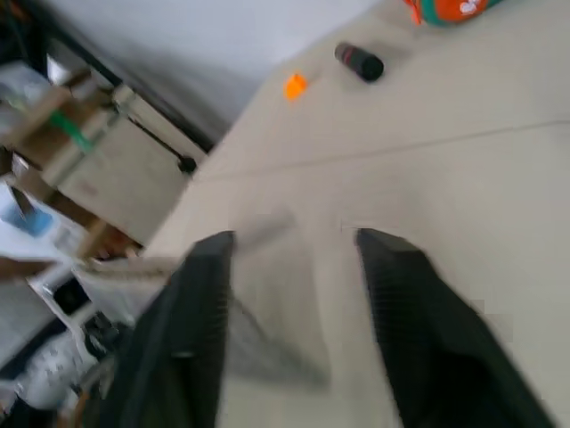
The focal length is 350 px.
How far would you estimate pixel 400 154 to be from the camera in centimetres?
34.2

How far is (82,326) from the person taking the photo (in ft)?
1.002

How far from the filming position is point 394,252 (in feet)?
0.260

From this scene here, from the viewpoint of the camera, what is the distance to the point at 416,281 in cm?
7.1

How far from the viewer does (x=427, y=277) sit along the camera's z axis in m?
0.072

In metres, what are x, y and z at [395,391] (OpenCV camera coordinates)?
(0.026, 0.040, 0.078)

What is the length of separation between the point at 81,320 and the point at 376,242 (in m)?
0.308

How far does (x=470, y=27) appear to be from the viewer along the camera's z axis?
1.237 feet

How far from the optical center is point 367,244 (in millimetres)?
95

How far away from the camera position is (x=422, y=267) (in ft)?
0.245

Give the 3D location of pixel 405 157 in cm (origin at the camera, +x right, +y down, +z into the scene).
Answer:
(12.0, -5.4, 33.5)

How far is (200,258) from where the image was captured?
3.09 inches

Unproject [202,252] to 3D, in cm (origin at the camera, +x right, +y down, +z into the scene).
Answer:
(-1.8, 0.9, 8.1)
